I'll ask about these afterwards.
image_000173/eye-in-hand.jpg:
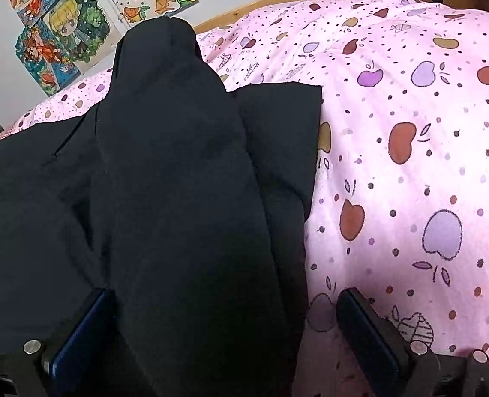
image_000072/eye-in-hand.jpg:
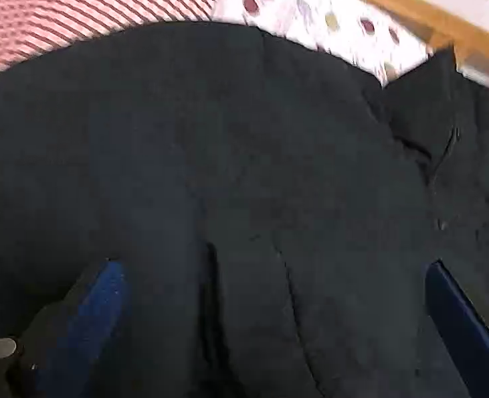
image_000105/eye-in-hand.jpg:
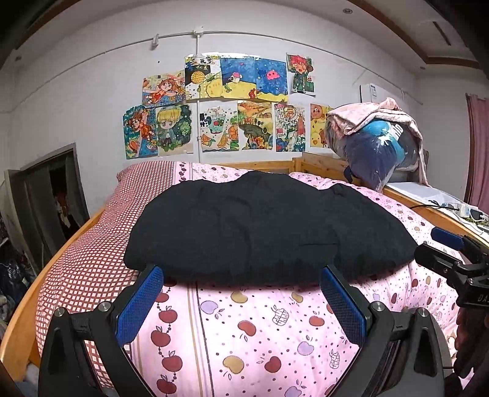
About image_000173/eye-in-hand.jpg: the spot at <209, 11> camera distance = 0.737 m
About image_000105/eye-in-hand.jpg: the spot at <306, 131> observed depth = 1.309 m
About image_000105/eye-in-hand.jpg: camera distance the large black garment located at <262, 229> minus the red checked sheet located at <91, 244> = -0.045 m
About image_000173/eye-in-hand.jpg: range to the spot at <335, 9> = 0.219 m
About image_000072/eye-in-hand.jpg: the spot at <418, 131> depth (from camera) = 0.333 m
